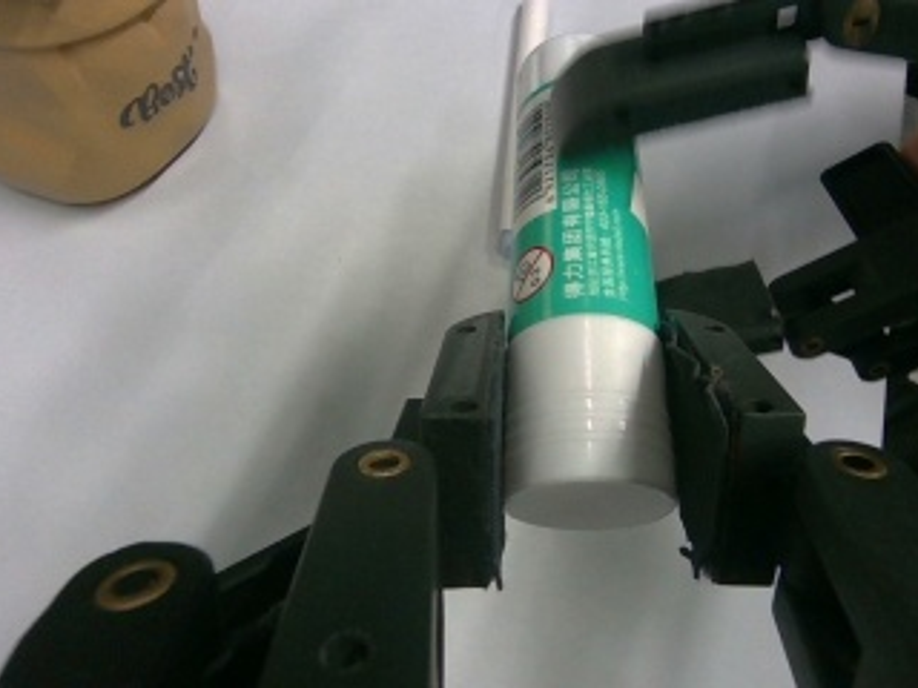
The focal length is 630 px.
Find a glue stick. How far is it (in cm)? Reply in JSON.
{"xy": [586, 437], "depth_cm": 7.5}
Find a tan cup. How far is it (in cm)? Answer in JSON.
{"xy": [67, 84], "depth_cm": 16.3}
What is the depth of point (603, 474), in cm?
7.3
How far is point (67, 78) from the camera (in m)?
0.162
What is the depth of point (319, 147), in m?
0.235
